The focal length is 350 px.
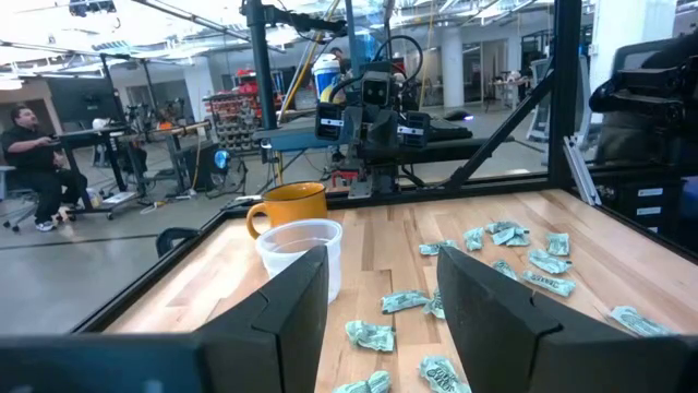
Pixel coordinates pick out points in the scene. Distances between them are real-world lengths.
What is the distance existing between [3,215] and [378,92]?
14.516 feet

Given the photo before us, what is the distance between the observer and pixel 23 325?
71.24 inches

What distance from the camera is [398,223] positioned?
490mm

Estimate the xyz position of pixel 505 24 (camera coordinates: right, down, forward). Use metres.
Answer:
(1.355, -1.547, 3.092)

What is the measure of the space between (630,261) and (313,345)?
395 millimetres

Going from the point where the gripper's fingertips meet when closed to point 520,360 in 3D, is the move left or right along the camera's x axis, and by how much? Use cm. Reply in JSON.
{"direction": "right", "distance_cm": 2.0}

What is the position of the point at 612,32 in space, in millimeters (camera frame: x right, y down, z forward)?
(1850, -1191, 2481)

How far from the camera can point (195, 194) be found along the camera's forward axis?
132.43 inches

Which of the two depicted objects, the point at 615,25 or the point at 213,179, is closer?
the point at 615,25

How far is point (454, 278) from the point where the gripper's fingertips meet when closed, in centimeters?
2.4

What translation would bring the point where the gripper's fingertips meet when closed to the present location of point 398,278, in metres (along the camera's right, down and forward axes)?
(0.039, 0.065, 0.266)

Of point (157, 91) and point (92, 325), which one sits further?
point (157, 91)

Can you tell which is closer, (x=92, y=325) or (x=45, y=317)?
(x=92, y=325)

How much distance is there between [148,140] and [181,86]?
0.632 metres

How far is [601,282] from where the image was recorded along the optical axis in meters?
0.329

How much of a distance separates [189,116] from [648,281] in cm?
395.6

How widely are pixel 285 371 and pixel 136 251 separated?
9.162 feet

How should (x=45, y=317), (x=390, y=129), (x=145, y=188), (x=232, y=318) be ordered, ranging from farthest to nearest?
(x=145, y=188)
(x=45, y=317)
(x=390, y=129)
(x=232, y=318)

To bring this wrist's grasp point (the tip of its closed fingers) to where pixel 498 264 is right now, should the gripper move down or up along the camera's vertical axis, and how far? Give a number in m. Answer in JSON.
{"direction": "down", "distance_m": 0.048}

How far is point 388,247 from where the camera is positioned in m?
0.436

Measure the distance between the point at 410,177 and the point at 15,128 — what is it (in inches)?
154.52

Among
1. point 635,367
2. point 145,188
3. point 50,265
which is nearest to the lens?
point 635,367

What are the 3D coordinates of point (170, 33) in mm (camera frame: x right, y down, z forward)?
(-1768, -1624, 3412)

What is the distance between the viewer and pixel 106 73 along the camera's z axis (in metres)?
3.303

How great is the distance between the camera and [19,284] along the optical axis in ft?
7.244

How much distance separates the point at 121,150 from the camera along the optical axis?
3503 mm

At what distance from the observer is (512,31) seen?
3106mm
